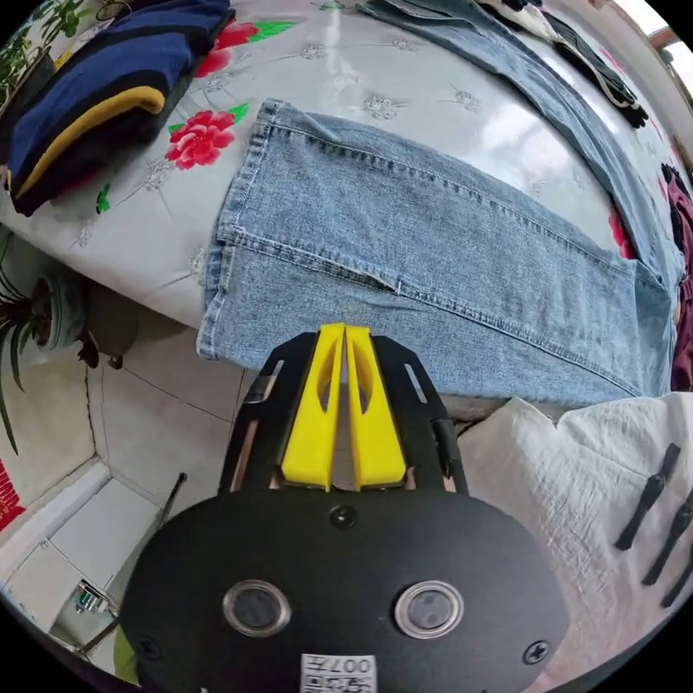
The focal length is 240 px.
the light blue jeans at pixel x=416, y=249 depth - 20.1cm.
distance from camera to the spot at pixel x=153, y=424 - 89.8cm.
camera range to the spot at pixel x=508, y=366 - 22.1cm.
